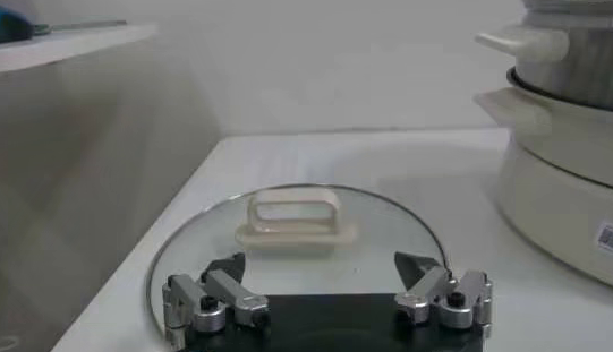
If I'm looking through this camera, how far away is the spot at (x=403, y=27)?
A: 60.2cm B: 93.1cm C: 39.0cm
A: 60.2cm
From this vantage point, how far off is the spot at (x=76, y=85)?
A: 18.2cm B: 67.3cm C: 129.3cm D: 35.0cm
B: 67.3cm
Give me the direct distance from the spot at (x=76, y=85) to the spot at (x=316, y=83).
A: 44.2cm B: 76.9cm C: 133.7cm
A: 44.2cm
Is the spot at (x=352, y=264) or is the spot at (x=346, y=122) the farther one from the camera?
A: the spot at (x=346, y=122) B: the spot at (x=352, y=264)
A: the spot at (x=346, y=122)
